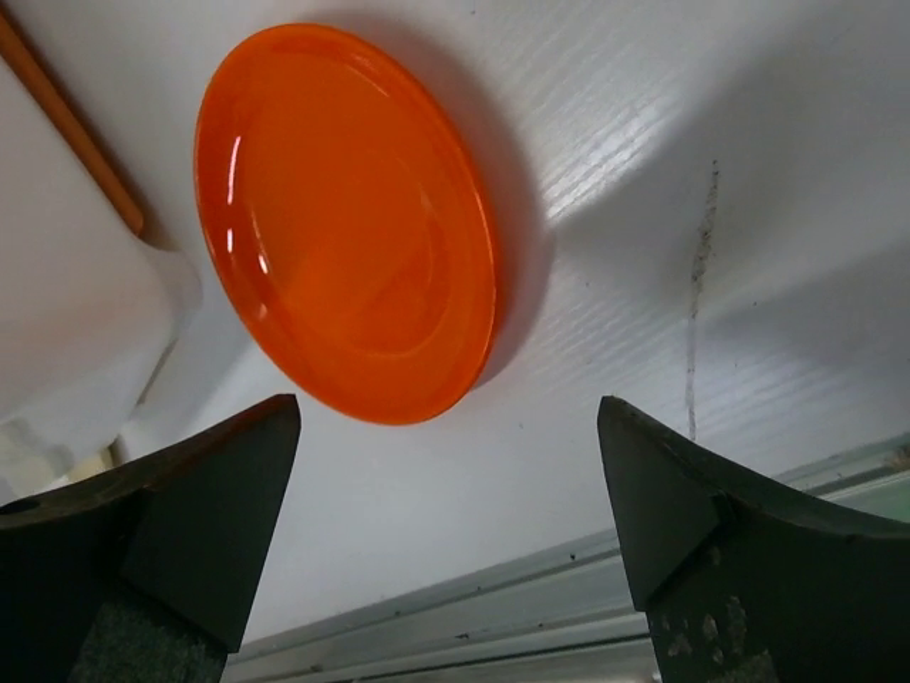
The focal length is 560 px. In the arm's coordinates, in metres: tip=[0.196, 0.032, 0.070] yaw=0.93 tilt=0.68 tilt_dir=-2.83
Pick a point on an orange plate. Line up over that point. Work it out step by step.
Orange plate: pixel (346, 214)
Where the gripper would land: (541, 327)
Gap right in the picture ≈ -0.082 m
Gap up in the picture ≈ 0.028 m
Picture right, in the arm's axes = (cos(yaw), sin(yaw)) = (cos(0.93), sin(0.93)) = (0.598, 0.802)
Picture up, in the arm's axes = (-sin(yaw), cos(yaw)) = (-0.802, 0.598)
Move = gap right × picture right + gap up × picture up = -0.082 × (0.598, 0.802) + 0.028 × (-0.802, 0.598) = (-0.071, -0.049) m
New position = tip + move = (0.196, 0.032) + (-0.071, -0.049) = (0.125, -0.017) m
Length of the move = √((-0.071)² + (-0.049)²) = 0.086 m
Lined up before the move (within 0.02 m)? 0.086 ≥ 0.02, so no
